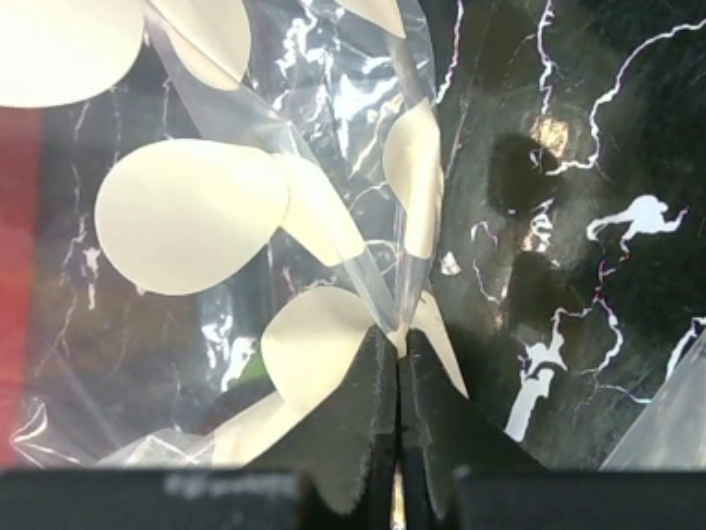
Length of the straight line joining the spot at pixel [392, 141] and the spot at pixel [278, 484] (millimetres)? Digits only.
172
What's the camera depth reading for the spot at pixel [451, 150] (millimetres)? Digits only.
196
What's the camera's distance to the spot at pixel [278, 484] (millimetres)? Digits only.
36
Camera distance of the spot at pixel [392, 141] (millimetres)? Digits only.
201
